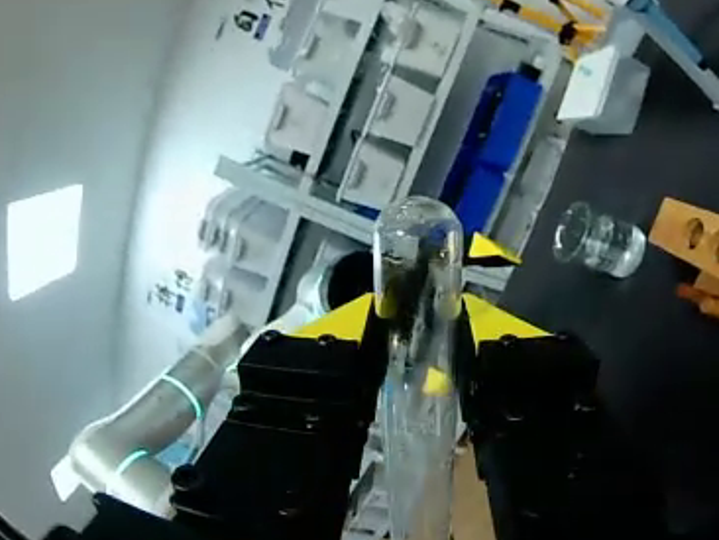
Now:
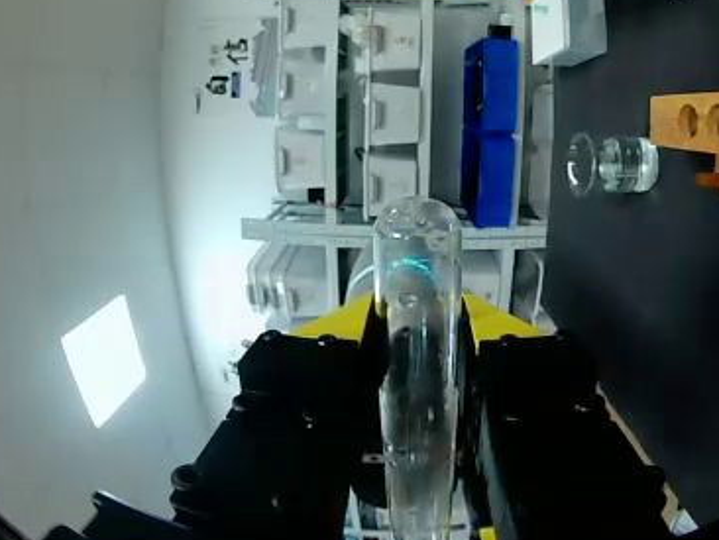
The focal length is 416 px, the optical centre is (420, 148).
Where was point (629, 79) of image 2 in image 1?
[645, 169]
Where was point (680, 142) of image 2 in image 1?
[677, 249]
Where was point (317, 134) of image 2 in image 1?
[321, 103]
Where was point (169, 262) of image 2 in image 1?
[137, 170]
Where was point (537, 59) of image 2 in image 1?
[562, 115]
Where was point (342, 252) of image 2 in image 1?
[303, 222]
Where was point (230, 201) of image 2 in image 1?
[215, 135]
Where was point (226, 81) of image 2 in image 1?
[255, 20]
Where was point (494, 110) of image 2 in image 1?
[495, 143]
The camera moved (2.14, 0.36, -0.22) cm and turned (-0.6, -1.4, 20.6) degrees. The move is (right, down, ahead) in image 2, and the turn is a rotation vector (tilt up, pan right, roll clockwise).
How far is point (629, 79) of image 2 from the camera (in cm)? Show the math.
Same point in image 1: (645, 169)
Lens distortion: too large to triangulate
Depth by eye ~ 43.7 cm
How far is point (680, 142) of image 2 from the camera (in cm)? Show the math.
Same point in image 1: (677, 249)
Lens distortion: too large to triangulate
Depth by eye ~ 22.6 cm
